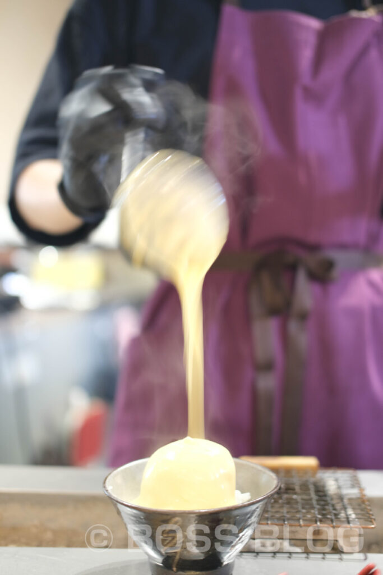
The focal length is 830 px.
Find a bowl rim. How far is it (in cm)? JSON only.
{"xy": [194, 510], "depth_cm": 53.6}
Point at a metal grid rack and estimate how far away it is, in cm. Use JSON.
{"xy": [319, 501], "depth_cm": 64.7}
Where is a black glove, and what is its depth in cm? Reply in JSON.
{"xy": [121, 131], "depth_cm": 74.5}
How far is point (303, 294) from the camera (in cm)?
83.3
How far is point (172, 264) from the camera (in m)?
0.659
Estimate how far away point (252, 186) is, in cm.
85.8
